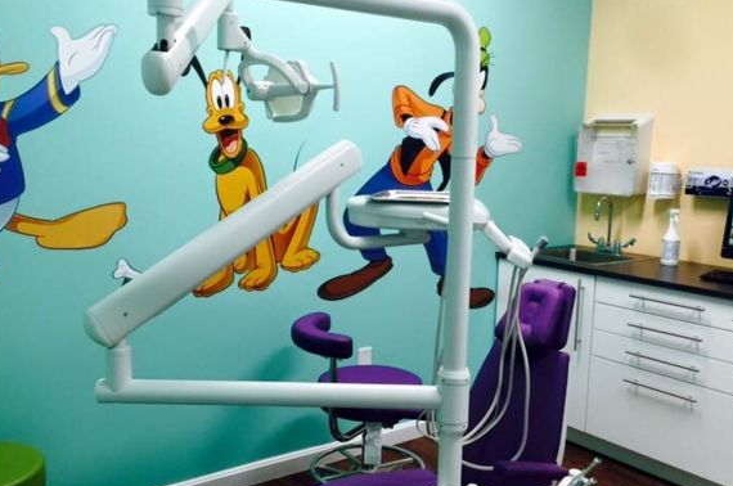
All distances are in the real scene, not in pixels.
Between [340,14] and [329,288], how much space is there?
1.18 m

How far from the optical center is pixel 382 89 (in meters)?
3.04

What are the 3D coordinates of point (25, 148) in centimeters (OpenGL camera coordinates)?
(-113, 31, -226)

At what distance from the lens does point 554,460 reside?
187 cm

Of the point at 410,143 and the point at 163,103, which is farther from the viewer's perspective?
the point at 410,143

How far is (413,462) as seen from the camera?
313cm

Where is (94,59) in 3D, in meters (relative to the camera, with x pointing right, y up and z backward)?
(-0.94, 0.63, -2.34)

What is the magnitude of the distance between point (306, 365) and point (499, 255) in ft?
4.05

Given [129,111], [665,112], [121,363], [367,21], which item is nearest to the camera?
[121,363]

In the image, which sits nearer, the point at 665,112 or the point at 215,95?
the point at 215,95

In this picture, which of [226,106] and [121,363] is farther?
[226,106]

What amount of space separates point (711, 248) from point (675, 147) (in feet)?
1.80

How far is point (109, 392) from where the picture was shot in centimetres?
103

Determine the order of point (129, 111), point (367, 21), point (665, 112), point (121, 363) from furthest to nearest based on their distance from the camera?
point (665, 112), point (367, 21), point (129, 111), point (121, 363)

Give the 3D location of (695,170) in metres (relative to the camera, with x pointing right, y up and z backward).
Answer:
(1.60, 0.35, -3.29)

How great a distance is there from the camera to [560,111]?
3.75 m

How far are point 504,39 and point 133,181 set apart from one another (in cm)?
201

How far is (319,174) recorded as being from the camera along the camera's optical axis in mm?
1113

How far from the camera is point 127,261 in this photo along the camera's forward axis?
250cm

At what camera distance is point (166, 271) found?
99cm

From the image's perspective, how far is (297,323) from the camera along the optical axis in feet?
8.77

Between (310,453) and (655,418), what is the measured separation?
5.02ft

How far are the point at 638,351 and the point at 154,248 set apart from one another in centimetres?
213
